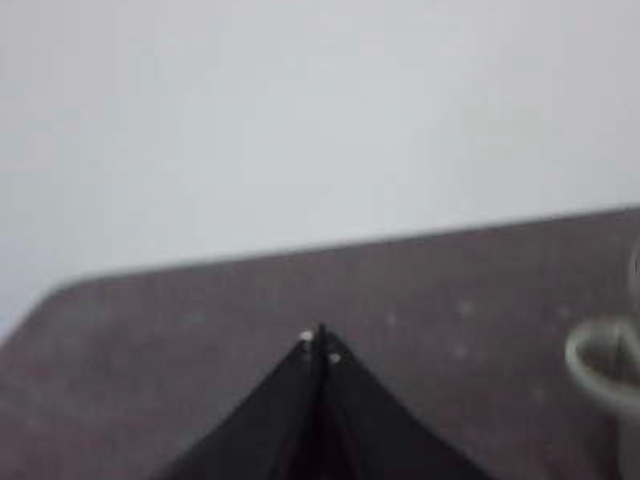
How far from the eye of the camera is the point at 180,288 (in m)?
0.774

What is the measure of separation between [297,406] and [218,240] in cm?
72.7

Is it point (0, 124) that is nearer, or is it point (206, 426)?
point (206, 426)

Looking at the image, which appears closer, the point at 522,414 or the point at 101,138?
the point at 522,414

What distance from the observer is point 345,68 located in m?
0.759

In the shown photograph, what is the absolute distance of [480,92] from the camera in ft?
2.531

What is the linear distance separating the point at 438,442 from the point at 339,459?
15mm

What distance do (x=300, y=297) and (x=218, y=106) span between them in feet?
0.738

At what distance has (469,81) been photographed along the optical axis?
0.767 metres

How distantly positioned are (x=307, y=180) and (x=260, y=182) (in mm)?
51

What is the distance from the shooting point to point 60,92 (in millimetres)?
760

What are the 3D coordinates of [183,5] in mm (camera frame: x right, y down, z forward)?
(-139, -239, 734)

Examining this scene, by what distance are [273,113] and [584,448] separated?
1.528 feet

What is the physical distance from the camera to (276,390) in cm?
10.7

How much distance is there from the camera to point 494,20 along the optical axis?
29.33 inches

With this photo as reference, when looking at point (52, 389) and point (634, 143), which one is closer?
point (52, 389)

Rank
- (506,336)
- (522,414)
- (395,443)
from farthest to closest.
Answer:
(506,336) > (522,414) > (395,443)

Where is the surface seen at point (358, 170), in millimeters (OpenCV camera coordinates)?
(42, -76, 798)

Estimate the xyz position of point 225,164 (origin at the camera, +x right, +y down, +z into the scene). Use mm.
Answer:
(-103, -83, 792)

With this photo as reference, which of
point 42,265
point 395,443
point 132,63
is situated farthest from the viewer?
point 42,265

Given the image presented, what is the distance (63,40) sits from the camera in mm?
742

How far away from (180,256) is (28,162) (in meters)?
0.191

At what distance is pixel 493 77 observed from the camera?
766 millimetres
